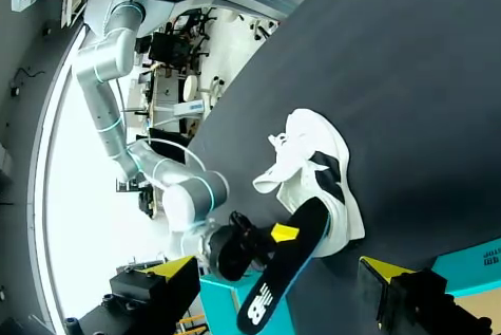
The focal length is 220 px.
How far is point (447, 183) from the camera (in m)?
0.26
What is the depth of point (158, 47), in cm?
244.7
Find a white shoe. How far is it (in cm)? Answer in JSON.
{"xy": [309, 170], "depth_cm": 36.6}
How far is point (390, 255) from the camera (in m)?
0.34
